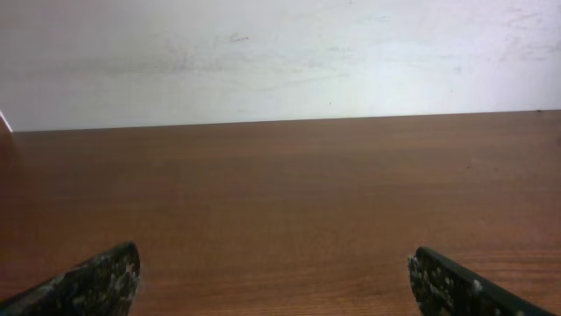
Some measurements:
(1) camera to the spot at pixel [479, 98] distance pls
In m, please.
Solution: Estimated at 0.619 m.
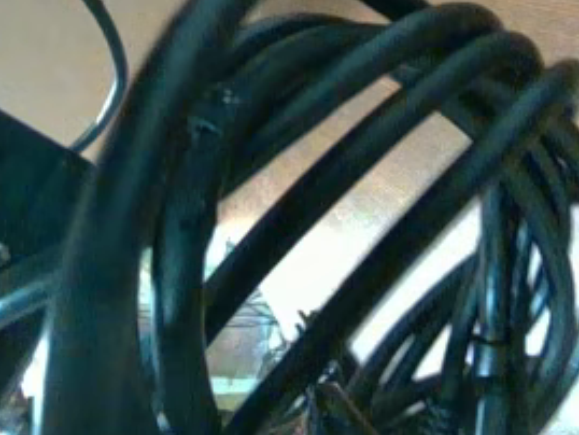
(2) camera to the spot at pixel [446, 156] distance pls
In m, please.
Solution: Estimated at 0.489 m.
